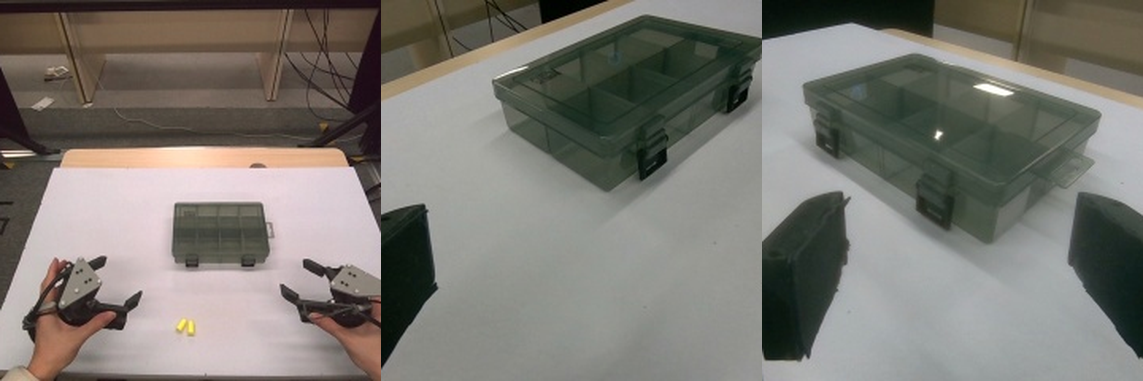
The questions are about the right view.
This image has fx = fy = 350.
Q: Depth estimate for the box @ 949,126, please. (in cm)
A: The depth is 27.2 centimetres.
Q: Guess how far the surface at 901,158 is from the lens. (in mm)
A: 223 millimetres or so.
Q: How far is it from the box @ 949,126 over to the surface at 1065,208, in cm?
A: About 10.6 centimetres.
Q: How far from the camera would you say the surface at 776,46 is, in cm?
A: I'd say 50.4 centimetres.
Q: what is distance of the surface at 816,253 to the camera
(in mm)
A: Close to 72 millimetres.
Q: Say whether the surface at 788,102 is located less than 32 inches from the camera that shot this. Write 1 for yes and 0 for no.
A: 1
